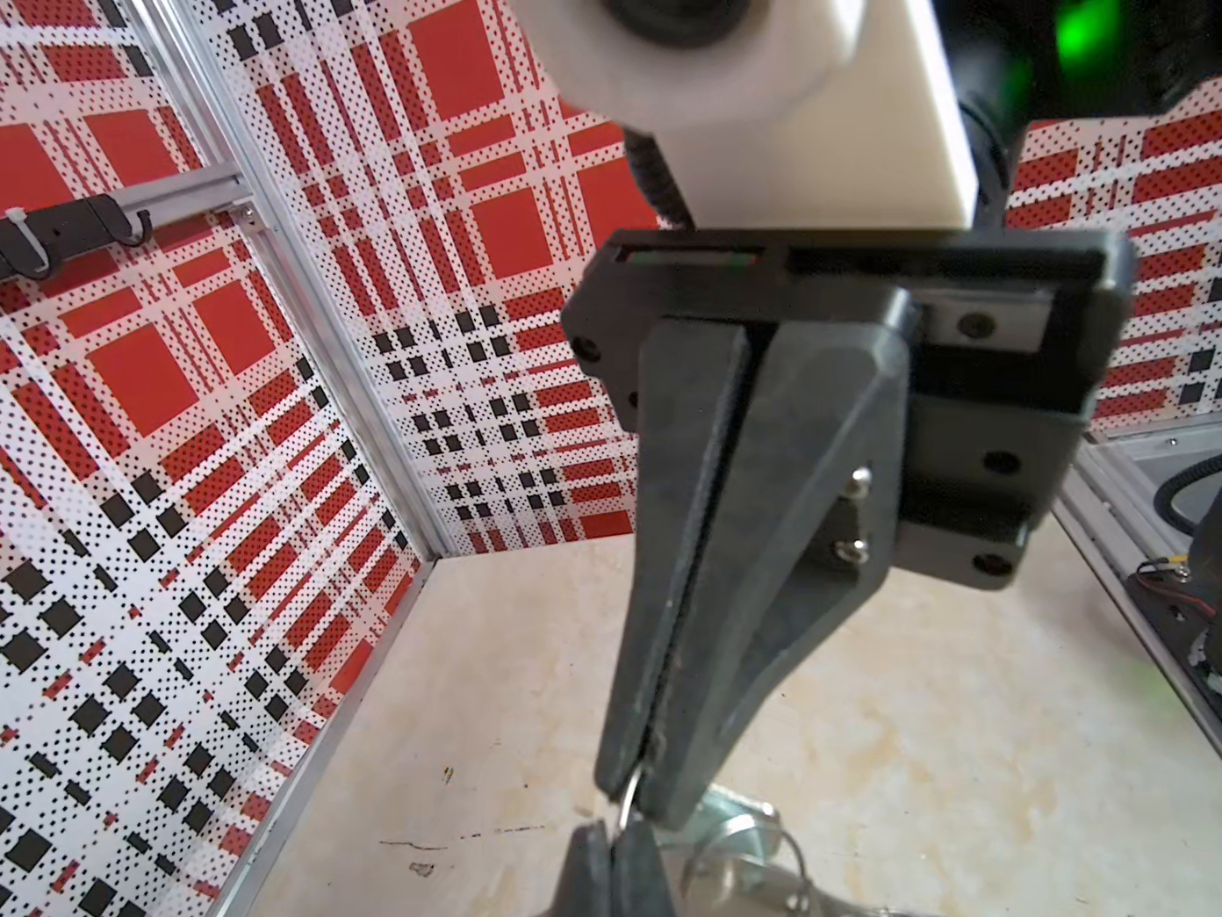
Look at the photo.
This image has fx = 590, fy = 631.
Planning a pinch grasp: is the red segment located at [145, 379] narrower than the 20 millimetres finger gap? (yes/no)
no
